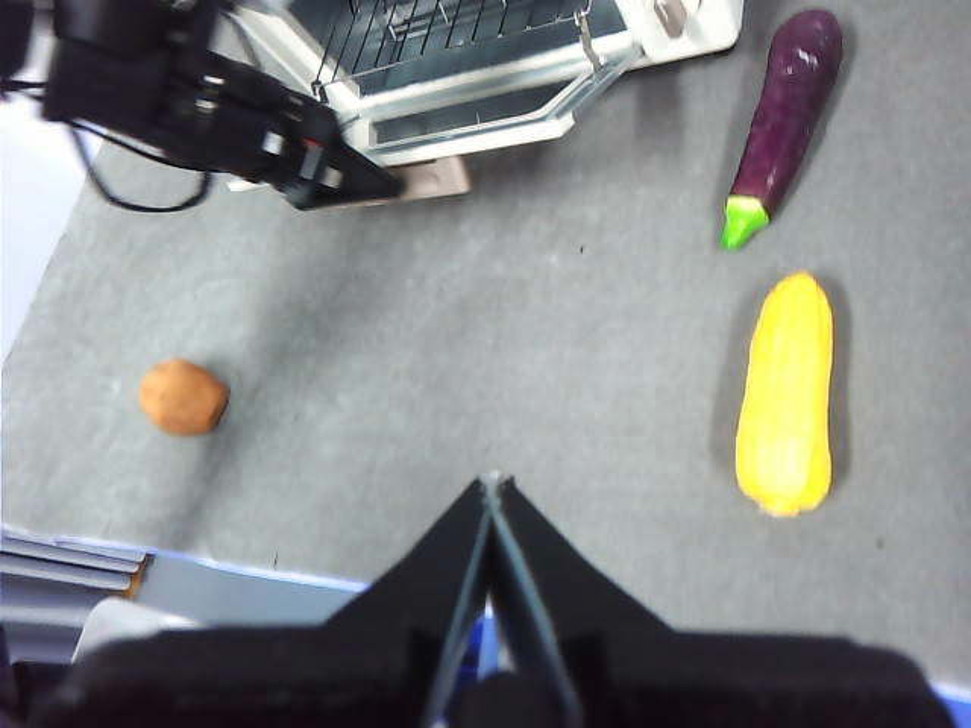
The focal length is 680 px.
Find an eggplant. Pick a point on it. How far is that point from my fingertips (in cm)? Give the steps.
Where the fingertips would meet: at (496, 493), depth ≈ 13.4 cm
Eggplant: at (807, 41), depth ≈ 42.5 cm
Ahead = object depth − fingertip depth = 42.5 − 13.4 = 29.1 cm
Right of the fingertips ≈ 19.2 cm
Down from the fingertips ≈ -22.4 cm
Straight-line distance = √(ahead² + right² + down²) = √(29.1² + 19.2² + (-22.4)²) = 41.4 cm
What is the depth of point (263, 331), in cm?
64.0
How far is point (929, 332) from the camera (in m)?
0.37
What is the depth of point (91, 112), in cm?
35.4
